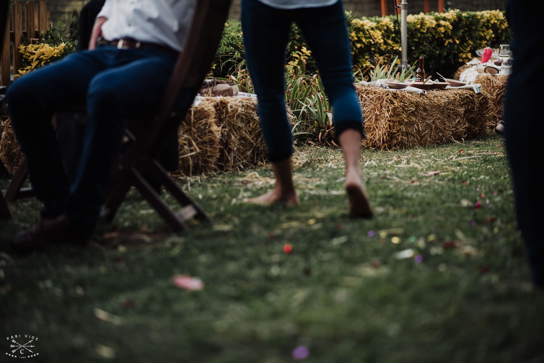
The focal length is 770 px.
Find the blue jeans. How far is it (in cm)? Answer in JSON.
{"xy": [104, 127], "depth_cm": 250.8}
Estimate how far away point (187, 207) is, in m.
2.837
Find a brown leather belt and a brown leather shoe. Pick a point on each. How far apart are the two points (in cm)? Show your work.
Brown leather belt: pixel (135, 44), depth ≈ 280.0 cm
Brown leather shoe: pixel (52, 235), depth ≈ 257.1 cm
Difference across the image ≈ 71.2 cm
Depth difference = 280.0 - 257.1 = 22.9 cm
Total distance = sqrt(difference across the image^2 + depth difference^2) = sqrt(71.2^2 + 22.9^2) = 74.8 cm
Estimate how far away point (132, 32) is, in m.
2.795
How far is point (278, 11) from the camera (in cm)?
281.4
